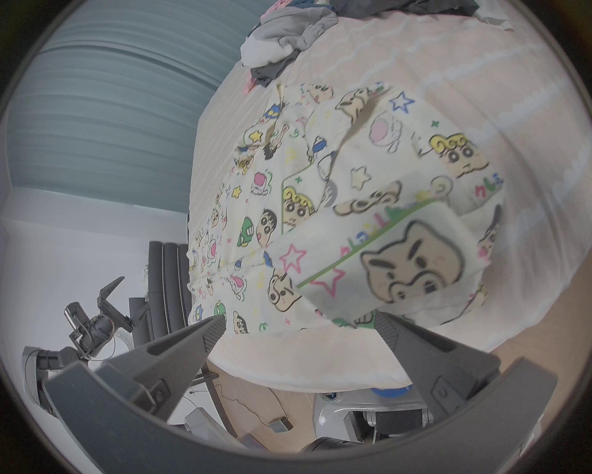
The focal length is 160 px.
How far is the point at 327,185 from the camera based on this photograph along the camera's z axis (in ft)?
0.501

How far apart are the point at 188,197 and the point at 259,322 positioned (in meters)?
2.197

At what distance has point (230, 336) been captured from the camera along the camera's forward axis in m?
0.252

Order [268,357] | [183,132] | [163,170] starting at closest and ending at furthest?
[268,357] → [183,132] → [163,170]

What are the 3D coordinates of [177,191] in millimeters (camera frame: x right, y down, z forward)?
(-1466, -564, 1649)

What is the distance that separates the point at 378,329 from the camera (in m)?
0.087

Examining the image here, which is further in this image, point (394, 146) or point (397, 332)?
point (394, 146)

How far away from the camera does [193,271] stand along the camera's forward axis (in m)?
0.428

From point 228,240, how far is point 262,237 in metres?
0.099

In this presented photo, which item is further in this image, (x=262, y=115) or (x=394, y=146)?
(x=262, y=115)

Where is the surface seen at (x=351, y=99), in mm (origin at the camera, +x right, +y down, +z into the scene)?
(55, -135, 121)

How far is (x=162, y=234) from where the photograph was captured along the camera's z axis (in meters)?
1.604

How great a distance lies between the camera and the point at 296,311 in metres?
0.160

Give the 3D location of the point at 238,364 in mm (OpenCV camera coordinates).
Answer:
(-105, 232, 234)

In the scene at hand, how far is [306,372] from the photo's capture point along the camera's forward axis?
0.154 meters

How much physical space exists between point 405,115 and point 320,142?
9.0cm

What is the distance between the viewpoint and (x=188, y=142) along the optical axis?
123.2 cm

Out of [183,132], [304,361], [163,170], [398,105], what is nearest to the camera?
[398,105]

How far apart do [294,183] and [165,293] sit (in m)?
1.918

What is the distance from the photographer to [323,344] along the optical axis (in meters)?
0.141

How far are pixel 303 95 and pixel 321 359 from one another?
1.076 feet

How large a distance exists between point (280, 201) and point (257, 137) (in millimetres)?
130
